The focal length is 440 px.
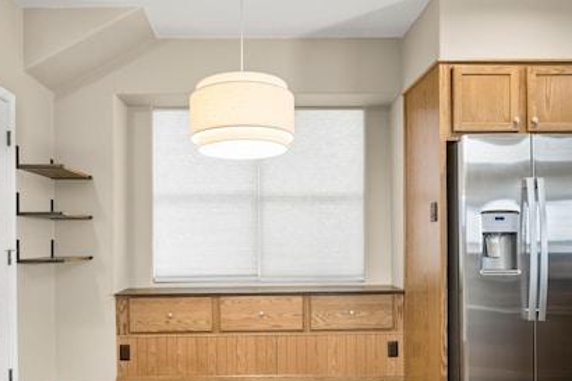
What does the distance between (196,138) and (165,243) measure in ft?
6.99

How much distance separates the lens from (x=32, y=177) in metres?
3.09

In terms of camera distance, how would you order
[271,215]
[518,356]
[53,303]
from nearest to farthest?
[518,356], [53,303], [271,215]

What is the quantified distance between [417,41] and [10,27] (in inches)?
113

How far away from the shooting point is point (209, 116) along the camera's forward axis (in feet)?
5.92

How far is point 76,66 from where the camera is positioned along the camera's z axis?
3383 mm

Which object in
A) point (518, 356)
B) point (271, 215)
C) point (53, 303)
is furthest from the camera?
point (271, 215)

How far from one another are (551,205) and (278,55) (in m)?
2.26

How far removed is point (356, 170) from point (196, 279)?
174cm

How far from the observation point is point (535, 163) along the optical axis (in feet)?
9.34

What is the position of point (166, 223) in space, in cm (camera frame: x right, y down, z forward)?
(-107, 30, 383)

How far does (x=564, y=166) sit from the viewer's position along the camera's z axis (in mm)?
2864

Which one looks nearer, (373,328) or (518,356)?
(518,356)

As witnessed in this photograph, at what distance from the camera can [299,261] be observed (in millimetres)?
3917

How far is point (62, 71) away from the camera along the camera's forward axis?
3.34 meters

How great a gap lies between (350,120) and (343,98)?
0.95 feet

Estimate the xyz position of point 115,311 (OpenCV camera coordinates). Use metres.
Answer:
(-1.38, 0.98, 3.38)

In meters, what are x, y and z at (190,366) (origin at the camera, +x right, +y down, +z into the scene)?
(-0.77, 1.42, 3.39)

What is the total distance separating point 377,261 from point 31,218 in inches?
112

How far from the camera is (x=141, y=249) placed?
379 centimetres

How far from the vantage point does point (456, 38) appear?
120 inches

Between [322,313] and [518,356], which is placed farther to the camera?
[322,313]
